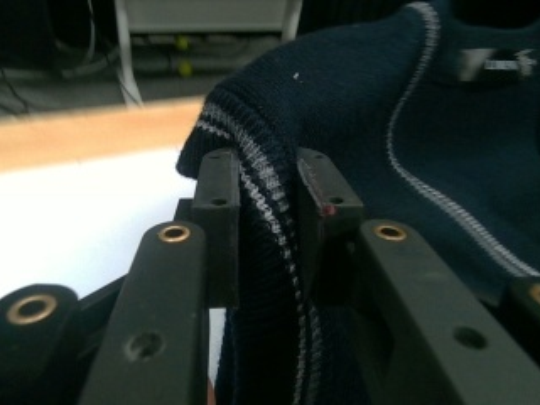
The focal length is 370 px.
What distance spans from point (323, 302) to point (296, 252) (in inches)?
0.60

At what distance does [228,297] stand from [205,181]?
0.03 meters

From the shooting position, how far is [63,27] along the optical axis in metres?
1.42

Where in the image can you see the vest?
(426, 108)

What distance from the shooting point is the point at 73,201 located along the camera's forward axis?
25.3 cm

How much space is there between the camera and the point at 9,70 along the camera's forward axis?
1457mm

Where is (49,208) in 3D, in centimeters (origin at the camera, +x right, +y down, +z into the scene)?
(-15.4, 0.4, 24.5)

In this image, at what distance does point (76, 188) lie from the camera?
26.2 centimetres

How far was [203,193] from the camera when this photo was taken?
0.09m

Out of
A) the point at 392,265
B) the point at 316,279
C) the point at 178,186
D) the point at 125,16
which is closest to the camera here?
the point at 392,265

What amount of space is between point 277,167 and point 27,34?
156.0 centimetres

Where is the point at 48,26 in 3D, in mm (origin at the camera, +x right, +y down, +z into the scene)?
(-773, -615, 1214)

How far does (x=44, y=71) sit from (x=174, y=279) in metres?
1.73

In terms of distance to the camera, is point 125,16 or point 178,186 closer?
point 178,186

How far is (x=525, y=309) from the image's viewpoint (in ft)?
0.21

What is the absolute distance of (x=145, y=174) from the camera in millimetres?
285

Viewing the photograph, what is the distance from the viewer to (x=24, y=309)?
57mm
